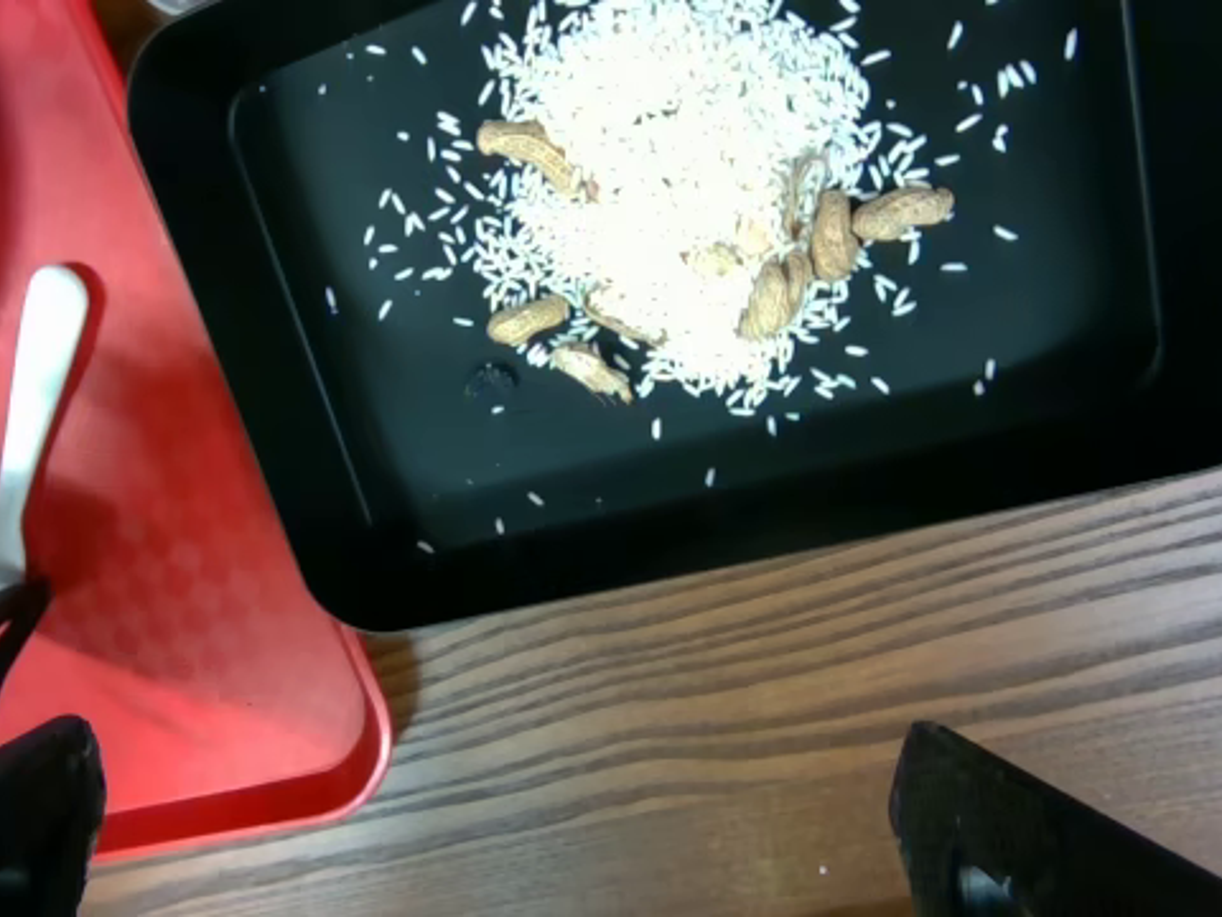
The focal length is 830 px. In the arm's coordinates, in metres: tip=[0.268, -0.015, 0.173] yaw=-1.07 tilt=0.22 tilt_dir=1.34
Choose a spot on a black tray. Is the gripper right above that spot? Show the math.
Black tray: at (1134, 314)
Spot straight below the gripper: (591, 410)
Gap right in the image ≈ 0.150 m
Gap up in the image ≈ 0.035 m
Image right, in the arm's axes = (cos(yaw), sin(yaw)) = (cos(-1.07), sin(-1.07)) = (0.480, -0.877)
Image up, in the arm's axes = (-sin(yaw), cos(yaw)) = (0.877, 0.480)
Move = gap right × image right + gap up × image up = 0.150 × (0.480, -0.877) + 0.035 × (0.877, 0.480) = (0.103, -0.115) m
Goal = tip + move = (0.268, -0.015) + (0.103, -0.115) = (0.371, -0.130) m
Length of the move = √(0.103² + (-0.115)²) = 0.154 m
Lined up (within 0.02 m)? 0.154 ≥ 0.02, so no
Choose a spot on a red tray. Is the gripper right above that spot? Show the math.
Red tray: at (189, 650)
Spot straight below the gripper: (591, 410)
Gap right in the image ≈ -0.154 m
Gap up in the image ≈ -0.105 m
Image right, in the arm's axes = (cos(yaw), sin(yaw)) = (cos(-1.07), sin(-1.07)) = (0.480, -0.877)
Image up, in the arm's axes = (-sin(yaw), cos(yaw)) = (0.877, 0.480)
Move = gap right × image right + gap up × image up = -0.154 × (0.480, -0.877) + (-0.105) × (0.877, 0.480) = (-0.166, 0.085) m
Goal = tip + move = (0.268, -0.015) + (-0.166, 0.085) = (0.102, 0.070) m
Length of the move = √((-0.166)² + 0.085²) = 0.186 m
Lined up (within 0.02 m)? 0.186 ≥ 0.02, so no
